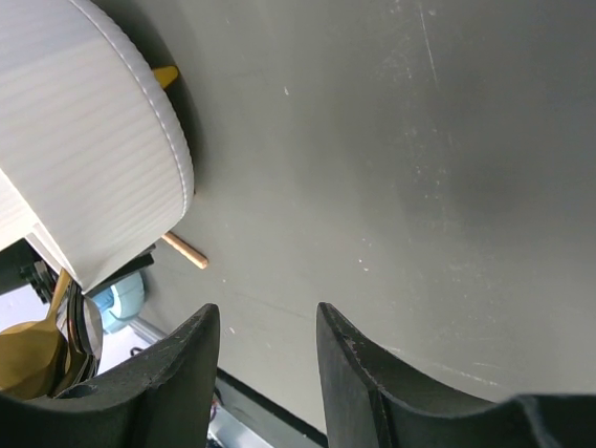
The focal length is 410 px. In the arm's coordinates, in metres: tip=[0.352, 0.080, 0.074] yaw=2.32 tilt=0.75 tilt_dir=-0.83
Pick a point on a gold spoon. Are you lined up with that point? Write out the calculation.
Gold spoon: pixel (20, 362)
Spot straight below the gripper: (364, 224)
Gap right in the picture ≈ -0.078 m
Gap up in the picture ≈ -0.042 m
Picture right, in the arm's axes = (cos(yaw), sin(yaw)) = (cos(2.32), sin(2.32)) = (-0.681, 0.732)
Picture up, in the arm's axes = (-sin(yaw), cos(yaw)) = (-0.732, -0.681)
Move = gap right · picture right + gap up · picture up = -0.078 · (-0.681, 0.732) + (-0.042) · (-0.732, -0.681) = (0.084, -0.028) m
New position = tip + move = (0.352, 0.080) + (0.084, -0.028) = (0.436, 0.052) m
Distance to move = √(0.084² + (-0.028)²) = 0.089 m
Lined up (within 0.02 m)? 0.089 ≥ 0.02, so no
